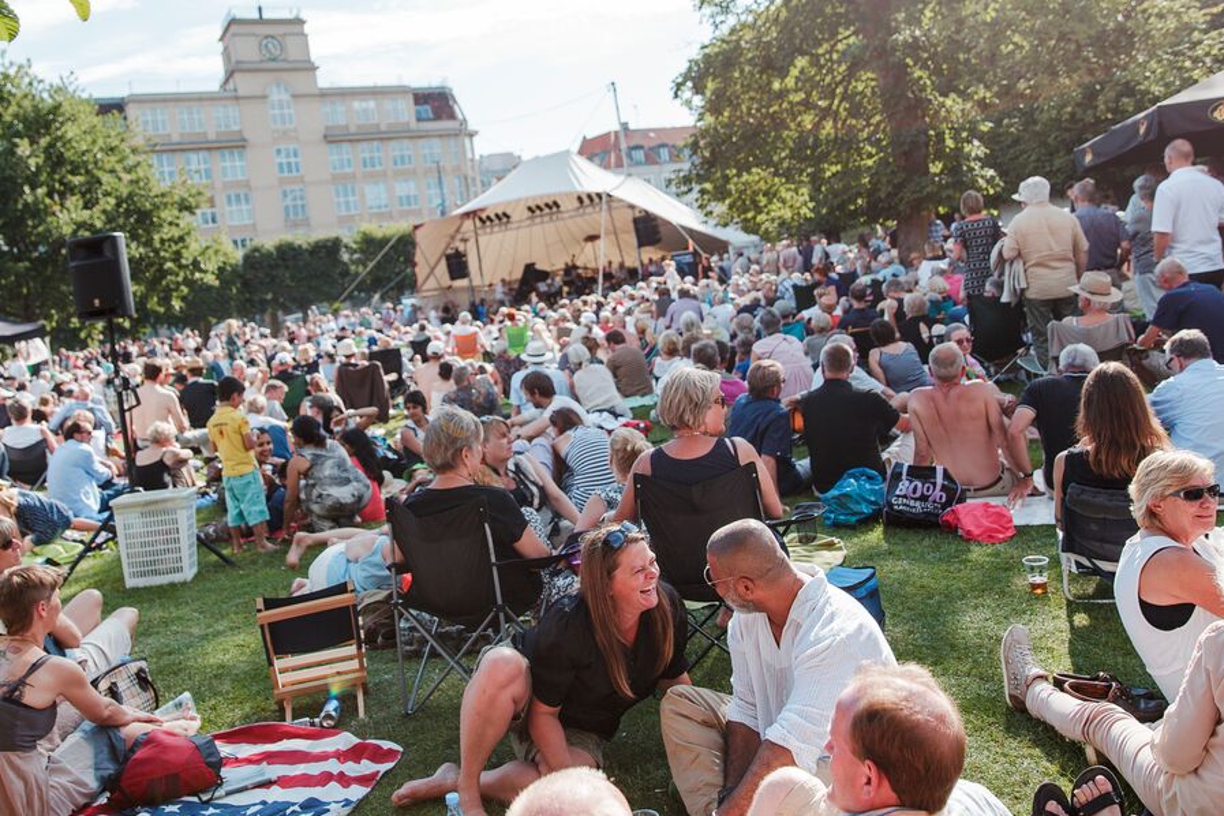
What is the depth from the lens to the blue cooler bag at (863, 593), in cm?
393.9
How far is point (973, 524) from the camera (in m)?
5.64
